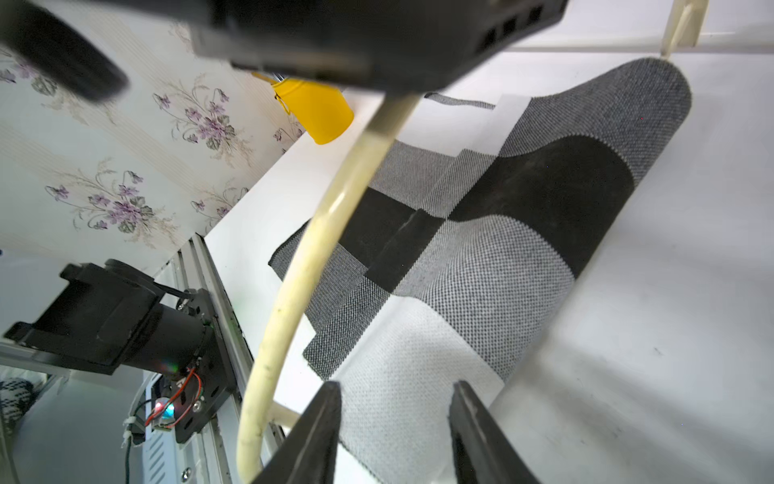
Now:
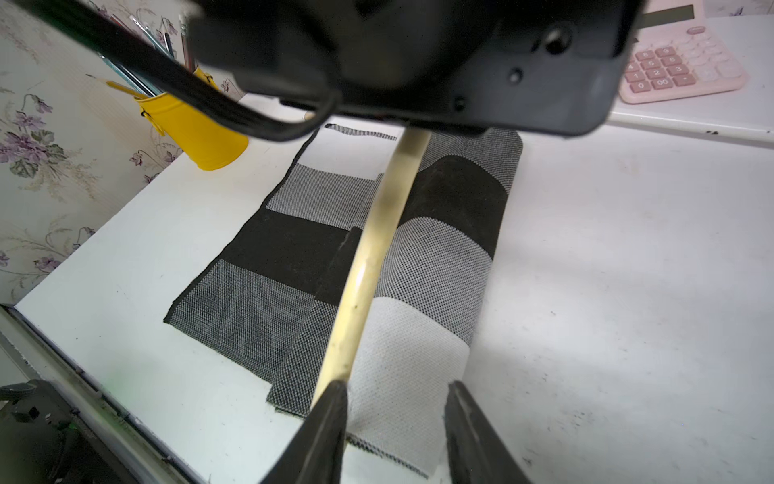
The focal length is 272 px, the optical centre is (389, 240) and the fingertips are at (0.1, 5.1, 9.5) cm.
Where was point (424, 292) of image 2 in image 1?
[458, 300]
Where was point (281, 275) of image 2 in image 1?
[351, 245]
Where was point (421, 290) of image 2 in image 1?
[454, 297]
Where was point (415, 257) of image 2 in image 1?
[460, 258]
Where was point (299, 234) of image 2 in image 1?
[374, 208]
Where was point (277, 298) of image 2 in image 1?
[342, 265]
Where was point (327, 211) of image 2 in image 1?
[403, 188]
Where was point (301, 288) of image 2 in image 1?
[362, 261]
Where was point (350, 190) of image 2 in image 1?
[431, 167]
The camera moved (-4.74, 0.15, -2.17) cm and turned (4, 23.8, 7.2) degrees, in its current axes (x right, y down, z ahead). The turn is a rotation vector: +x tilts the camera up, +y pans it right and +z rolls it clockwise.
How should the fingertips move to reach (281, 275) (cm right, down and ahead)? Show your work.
In image 1: (351, 245)
Lens distortion: small
Without the rotation = (351, 245) rotated by (-4, -23.8, -7.2) degrees = (223, 280)
Parallax in x = 223 - 281 = -58 px
Pixels from centre = 223 - 389 = -166 px
Depth = (focal length × move right - pixels from centre × move ahead) / parallax = (272 × (-4.74) - (-166) × (-2.17)) / (-58) = (-1289.28 - 360.22) / (-58) = -1649.5 / (-58) = 28.4 cm
Right of the camera ≈ -11.2 cm
Down from the camera ≈ 3.4 cm
Offset = (right, down, depth) - fingertips = (-11.2, 3.4, 28.4) - (0.1, 5.1, 9.5) = (-11.3, -1.7, 18.9) cm
Between the fingers? no
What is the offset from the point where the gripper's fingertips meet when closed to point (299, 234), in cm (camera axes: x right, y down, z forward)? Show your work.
In image 1: (374, 208)
Lens distortion: small
Without the rotation = (374, 208) rotated by (-4, -23.8, -7.2) degrees = (248, 235)
Parallax in x = 248 - 299 = -51 px
Pixels from centre = 248 - 389 = -141 px
Depth = (focal length × move right - pixels from centre × move ahead) / parallax = (272 × (-4.74) - (-141) × (-2.17)) / (-51) = (-1289.28 - 305.97) / (-51) = -1595.25 / (-51) = 31.3 cm
Right of the camera = (x - centre x) × depth / focal length = (299 - 389) × 31.3 / 272 = -10.4 cm
Down from the camera = (y - centre y) × depth / focal length = (234 - 240) × 31.3 / 272 = -0.7 cm
Offset = (right, down, depth) - fingertips = (-10.4, -0.7, 31.3) - (0.1, 5.1, 9.5) = (-10.5, -5.8, 21.8) cm
Between the fingers? no
